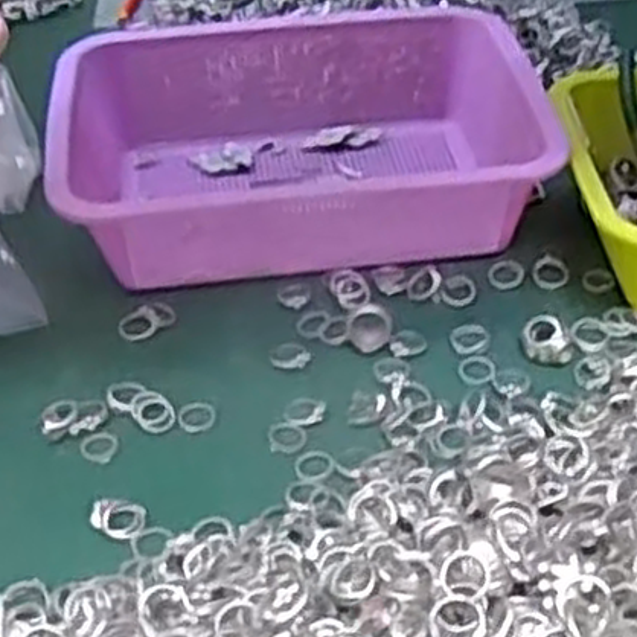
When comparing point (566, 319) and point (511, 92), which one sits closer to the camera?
point (566, 319)

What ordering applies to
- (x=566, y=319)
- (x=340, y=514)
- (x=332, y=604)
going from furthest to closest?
1. (x=566, y=319)
2. (x=340, y=514)
3. (x=332, y=604)

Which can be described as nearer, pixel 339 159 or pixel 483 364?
pixel 483 364

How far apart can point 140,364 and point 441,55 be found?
0.344 metres

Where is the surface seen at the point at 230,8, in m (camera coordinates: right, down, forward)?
(-0.069, -0.243, 0.910)

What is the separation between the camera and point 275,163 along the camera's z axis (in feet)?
2.586

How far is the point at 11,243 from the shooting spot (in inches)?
26.03

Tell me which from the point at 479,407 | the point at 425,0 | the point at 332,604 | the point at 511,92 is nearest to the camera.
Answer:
the point at 332,604

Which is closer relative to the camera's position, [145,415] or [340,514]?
[340,514]

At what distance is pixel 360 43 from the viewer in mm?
844

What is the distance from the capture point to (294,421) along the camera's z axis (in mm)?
602

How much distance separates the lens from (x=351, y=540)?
0.514 metres

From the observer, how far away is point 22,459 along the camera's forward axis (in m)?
0.587

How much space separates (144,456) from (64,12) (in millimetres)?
538

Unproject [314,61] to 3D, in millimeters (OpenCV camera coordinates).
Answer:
(-3, -190, 854)

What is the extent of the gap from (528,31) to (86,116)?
1.145ft

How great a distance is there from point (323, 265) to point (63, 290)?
0.157 metres

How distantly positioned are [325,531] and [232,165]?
336 millimetres

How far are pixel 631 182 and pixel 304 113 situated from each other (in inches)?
10.36

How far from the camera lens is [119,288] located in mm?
688

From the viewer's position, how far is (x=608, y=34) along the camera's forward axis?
914mm

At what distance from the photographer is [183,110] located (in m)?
0.886

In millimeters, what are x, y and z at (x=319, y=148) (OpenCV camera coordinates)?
(1, -118, 800)
